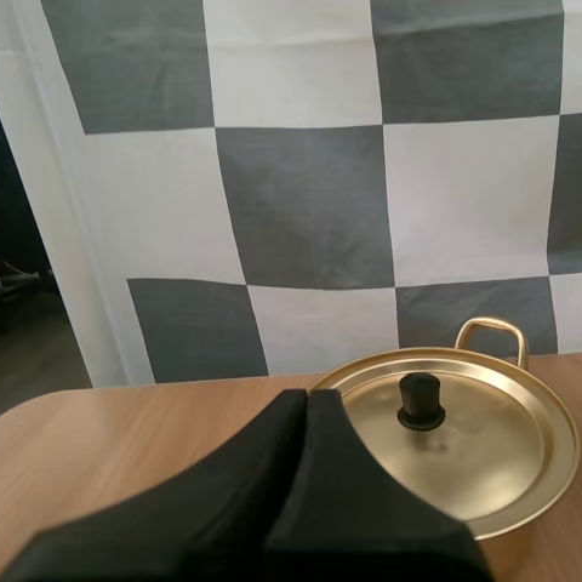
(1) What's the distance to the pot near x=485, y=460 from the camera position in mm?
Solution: 247 mm
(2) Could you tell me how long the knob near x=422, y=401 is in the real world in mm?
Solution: 33 mm
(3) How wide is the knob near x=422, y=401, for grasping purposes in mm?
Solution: 21 mm
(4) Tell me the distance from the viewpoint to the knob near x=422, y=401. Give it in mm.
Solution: 265 mm
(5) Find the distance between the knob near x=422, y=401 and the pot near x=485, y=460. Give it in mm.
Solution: 45 mm
